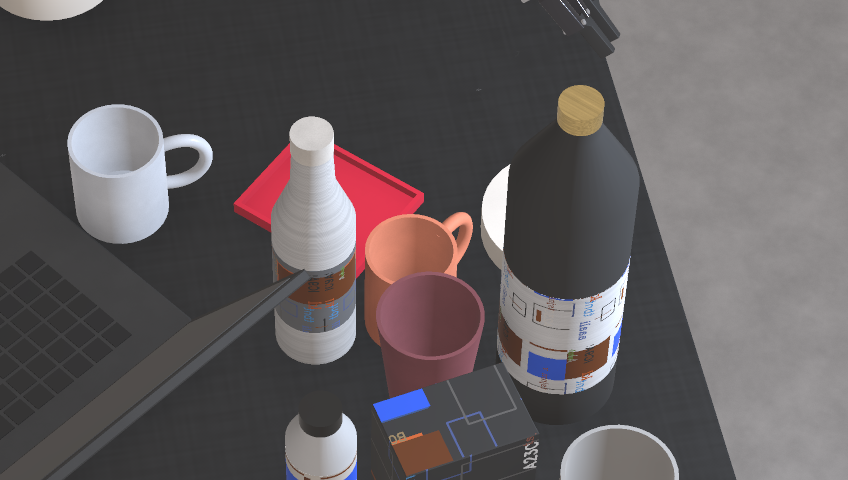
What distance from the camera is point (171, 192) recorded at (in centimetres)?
215.1

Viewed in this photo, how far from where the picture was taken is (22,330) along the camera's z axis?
2.05m

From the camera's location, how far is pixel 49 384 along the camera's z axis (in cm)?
202.5

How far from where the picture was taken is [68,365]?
2036 mm

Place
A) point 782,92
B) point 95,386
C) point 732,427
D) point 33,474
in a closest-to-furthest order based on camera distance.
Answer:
point 33,474 < point 95,386 < point 732,427 < point 782,92

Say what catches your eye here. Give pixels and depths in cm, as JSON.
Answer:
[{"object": "bottle", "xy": [566, 261], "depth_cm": 187.0}]

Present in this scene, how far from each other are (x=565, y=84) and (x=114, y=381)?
45.1 cm

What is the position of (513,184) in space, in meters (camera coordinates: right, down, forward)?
(0.060, -0.037, 1.860)

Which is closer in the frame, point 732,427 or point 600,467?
point 600,467

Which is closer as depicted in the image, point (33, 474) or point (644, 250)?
point (33, 474)

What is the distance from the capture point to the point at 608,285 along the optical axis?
6.258 feet

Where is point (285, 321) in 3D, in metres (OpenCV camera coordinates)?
(-0.101, 0.059, 2.027)

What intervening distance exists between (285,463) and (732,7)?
5.508 ft

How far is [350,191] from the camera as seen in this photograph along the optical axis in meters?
2.15

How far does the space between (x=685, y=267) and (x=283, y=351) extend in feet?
4.25

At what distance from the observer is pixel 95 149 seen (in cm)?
212.7

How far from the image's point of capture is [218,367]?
205.3cm

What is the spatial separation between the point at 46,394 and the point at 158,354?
0.303 ft
